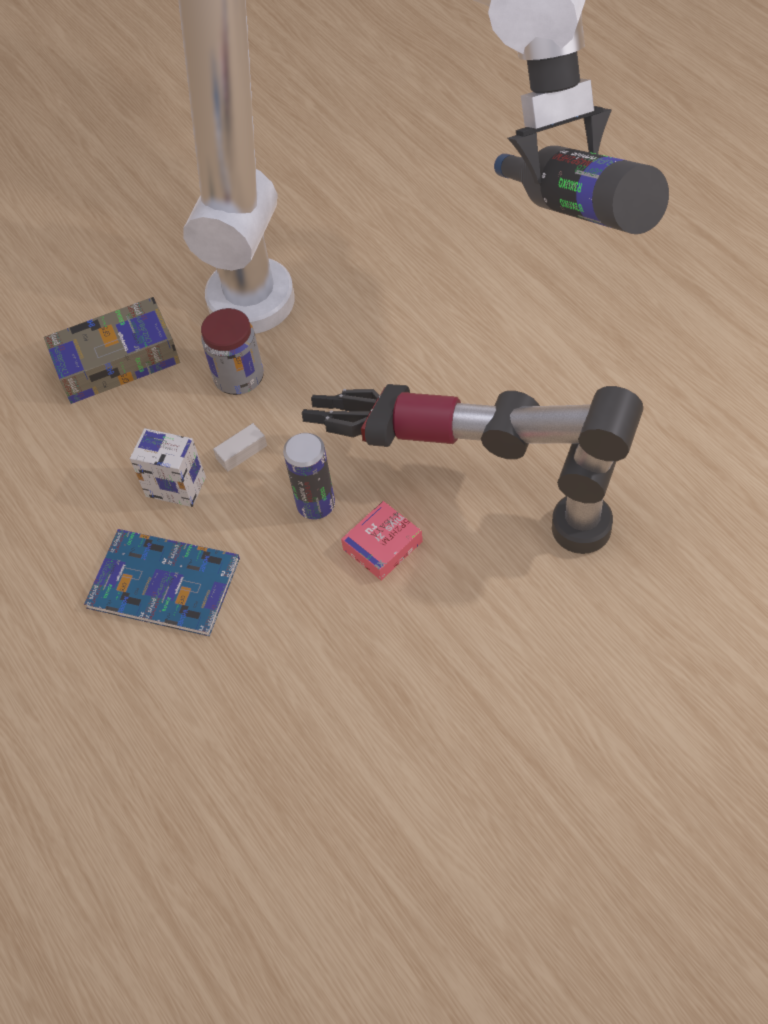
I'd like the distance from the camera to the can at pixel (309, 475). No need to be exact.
That's 1.6 m.

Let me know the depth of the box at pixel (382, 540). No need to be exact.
The depth is 1.6 m.

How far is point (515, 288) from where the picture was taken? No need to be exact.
Somewhere near 1.9 m.

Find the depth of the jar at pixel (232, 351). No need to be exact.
Around 1.7 m.

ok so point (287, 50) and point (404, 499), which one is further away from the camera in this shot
I'd go with point (287, 50).

